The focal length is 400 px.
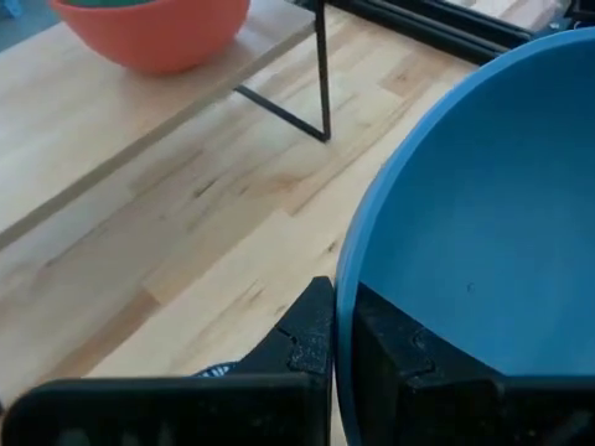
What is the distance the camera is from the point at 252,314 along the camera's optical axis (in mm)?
367

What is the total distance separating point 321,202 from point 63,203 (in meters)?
0.242

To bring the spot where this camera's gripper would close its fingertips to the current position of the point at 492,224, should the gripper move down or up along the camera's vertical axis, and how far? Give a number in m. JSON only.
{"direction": "up", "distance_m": 0.020}

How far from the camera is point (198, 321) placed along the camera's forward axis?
0.368 metres

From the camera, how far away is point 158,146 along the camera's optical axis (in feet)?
1.636

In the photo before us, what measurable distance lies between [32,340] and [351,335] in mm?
399

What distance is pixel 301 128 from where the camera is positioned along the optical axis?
1.602 ft

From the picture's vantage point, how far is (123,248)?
421mm

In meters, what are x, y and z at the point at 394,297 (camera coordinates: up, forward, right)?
(-0.023, 0.122, 0.030)

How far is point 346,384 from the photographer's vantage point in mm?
85

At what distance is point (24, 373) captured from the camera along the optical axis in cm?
35.6

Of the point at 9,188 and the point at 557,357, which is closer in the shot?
the point at 557,357

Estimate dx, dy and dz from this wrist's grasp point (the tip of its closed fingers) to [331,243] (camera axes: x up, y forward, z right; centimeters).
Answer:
(0.0, 28.9, 2.3)

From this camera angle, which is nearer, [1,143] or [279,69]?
[1,143]

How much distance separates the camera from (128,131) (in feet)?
0.944

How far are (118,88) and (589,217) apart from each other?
1.046 feet

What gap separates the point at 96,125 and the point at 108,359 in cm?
20.5

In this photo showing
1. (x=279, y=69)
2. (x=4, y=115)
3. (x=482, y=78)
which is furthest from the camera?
(x=279, y=69)

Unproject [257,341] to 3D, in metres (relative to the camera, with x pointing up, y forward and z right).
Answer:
(-0.104, 0.352, -0.035)

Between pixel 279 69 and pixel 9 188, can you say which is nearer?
pixel 9 188

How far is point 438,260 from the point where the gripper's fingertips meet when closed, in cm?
4.1

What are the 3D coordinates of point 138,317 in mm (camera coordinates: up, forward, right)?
(-89, 377, -150)

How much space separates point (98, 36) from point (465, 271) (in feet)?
0.889

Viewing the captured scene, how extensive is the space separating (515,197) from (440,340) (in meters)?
0.085

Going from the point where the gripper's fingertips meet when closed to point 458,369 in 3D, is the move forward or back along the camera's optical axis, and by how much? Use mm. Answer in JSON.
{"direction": "back", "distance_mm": 50}

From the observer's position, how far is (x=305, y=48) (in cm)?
58.2

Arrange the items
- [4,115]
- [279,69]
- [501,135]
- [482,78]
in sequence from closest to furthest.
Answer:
[482,78] → [501,135] → [4,115] → [279,69]
